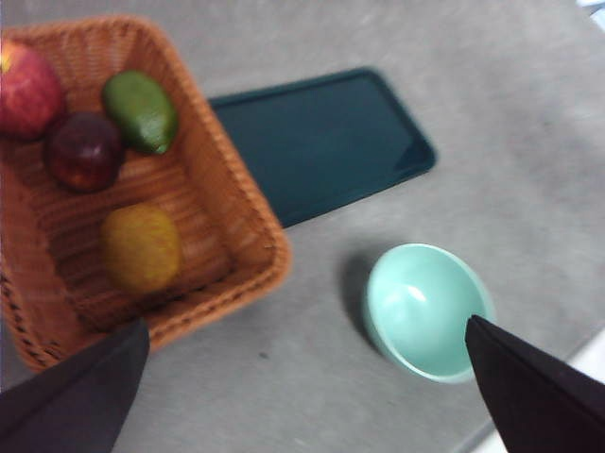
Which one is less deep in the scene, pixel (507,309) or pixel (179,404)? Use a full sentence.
Looking at pixel (507,309) and pixel (179,404), what sits nearer the lens is pixel (179,404).
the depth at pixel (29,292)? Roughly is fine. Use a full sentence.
In this image, the depth of pixel (29,292) is roughly 0.29 meters.
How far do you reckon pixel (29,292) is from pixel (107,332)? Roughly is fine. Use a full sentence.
The real-world distance between pixel (29,292) and pixel (107,332) is approximately 0.06 meters.
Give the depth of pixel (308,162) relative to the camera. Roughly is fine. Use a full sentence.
The estimated depth of pixel (308,162) from the camera is 0.47 meters.
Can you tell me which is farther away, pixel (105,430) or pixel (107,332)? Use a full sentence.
Given pixel (105,430) and pixel (107,332), the farther one from the lens is pixel (107,332).
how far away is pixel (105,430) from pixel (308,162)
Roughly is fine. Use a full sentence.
A string stretched from pixel (308,162) to pixel (105,430) would measure 0.39 meters.
